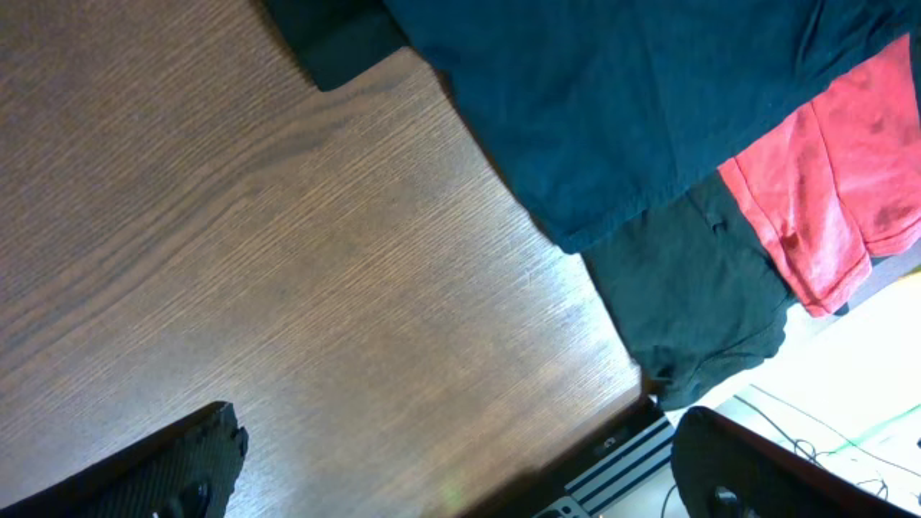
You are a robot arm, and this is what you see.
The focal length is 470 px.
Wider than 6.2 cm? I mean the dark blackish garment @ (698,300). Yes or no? Yes.
